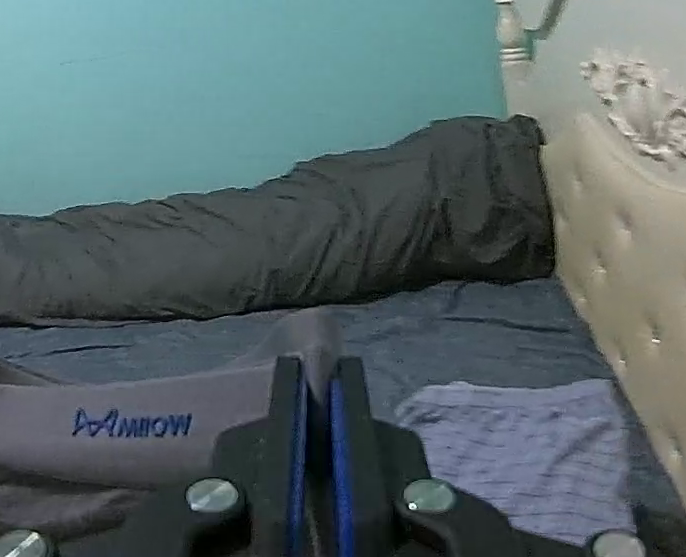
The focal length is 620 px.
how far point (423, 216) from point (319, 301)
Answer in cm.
about 26.7 cm

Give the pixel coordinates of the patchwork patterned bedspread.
I can't tell, because I don't see any patchwork patterned bedspread.

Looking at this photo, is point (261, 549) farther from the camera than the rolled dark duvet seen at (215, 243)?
no

